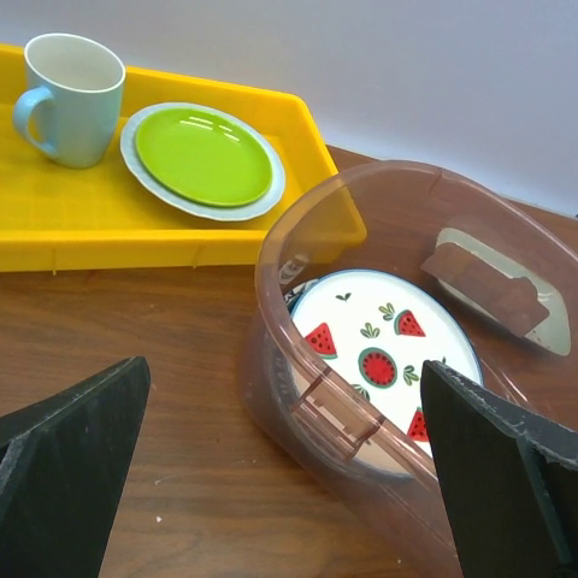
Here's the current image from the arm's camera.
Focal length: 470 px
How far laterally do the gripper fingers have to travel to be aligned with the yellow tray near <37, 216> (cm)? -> left 24.1
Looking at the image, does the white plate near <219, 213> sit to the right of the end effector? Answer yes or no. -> no
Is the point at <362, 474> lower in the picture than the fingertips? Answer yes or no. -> yes
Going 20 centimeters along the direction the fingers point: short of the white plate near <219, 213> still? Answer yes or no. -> yes
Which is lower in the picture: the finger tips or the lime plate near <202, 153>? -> the finger tips
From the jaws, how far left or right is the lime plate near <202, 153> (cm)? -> left 10.6
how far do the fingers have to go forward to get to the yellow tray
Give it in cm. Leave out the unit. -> 26.2
